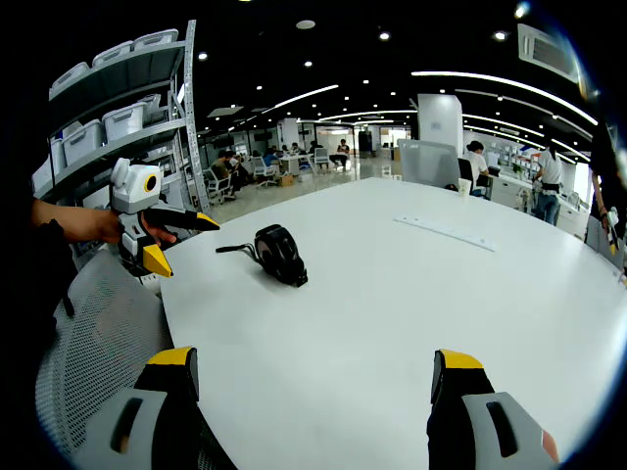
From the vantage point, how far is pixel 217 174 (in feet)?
13.51

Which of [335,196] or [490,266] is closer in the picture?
[490,266]

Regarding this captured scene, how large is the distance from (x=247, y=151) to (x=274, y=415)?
19.953 ft

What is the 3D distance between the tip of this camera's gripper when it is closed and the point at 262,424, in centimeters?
11.4

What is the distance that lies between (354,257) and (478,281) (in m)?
0.23

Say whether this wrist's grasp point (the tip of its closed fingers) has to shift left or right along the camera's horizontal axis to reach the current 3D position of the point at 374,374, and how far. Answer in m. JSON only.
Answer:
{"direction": "right", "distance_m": 0.055}

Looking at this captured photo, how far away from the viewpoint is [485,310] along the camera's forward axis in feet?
0.70

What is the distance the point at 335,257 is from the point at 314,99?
588.6cm

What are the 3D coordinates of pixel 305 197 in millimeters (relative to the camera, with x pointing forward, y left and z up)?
(836, 47, 217)

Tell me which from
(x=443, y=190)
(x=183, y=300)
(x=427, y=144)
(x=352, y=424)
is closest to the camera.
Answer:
(x=352, y=424)

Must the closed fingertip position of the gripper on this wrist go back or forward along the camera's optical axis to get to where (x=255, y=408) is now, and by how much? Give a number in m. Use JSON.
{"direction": "forward", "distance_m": 0.026}

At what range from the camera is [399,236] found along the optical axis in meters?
0.43

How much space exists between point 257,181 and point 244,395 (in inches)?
208.33

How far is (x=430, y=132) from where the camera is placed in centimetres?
330.5

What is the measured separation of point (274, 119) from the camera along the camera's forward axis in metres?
5.12

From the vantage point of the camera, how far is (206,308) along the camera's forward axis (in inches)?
11.65

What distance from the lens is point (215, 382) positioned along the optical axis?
17.6cm

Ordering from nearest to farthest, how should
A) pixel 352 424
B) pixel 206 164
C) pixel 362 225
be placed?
pixel 352 424 → pixel 362 225 → pixel 206 164

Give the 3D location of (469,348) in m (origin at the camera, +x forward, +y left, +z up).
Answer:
(0.174, -0.180, -0.115)

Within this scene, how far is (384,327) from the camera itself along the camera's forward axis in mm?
228

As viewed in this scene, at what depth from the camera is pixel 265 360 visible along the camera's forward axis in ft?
0.67

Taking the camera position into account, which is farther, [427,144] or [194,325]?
[427,144]

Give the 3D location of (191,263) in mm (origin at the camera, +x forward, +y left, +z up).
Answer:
(438, 303, -34)

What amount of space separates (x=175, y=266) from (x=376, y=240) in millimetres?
484

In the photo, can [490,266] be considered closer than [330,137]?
Yes

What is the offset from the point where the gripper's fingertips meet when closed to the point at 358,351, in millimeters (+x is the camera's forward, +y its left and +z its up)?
(80, -41, -49)

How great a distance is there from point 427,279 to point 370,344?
15.2 centimetres
